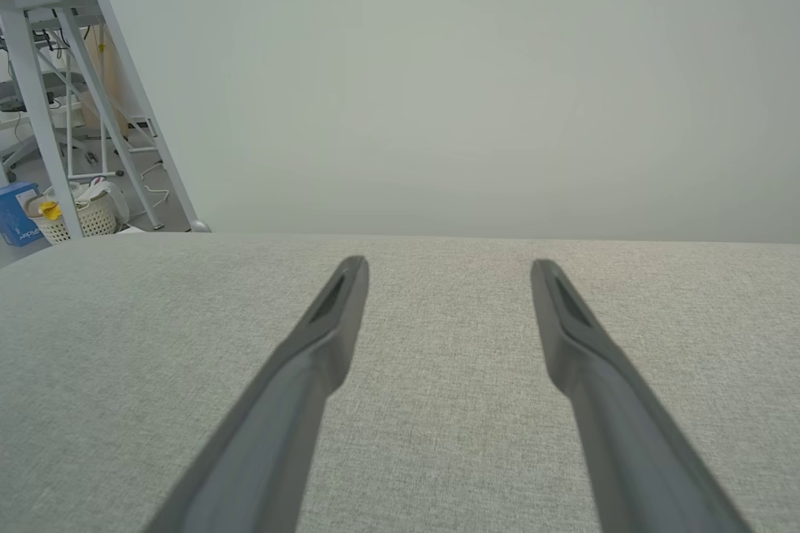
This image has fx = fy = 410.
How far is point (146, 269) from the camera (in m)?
0.406
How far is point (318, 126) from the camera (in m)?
0.613
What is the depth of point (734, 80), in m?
0.446
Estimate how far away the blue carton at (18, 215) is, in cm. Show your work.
Physical size ≈ 18.6 cm
Opposite edges: (6, 187), (30, 242)
Apparent size = sqrt((30 - 6)^2 + (242 - 187)^2) = 60 px
Distance from the camera = focal length * physical size / apparent size = 410 * 18.6 / 60 = 127.1 cm
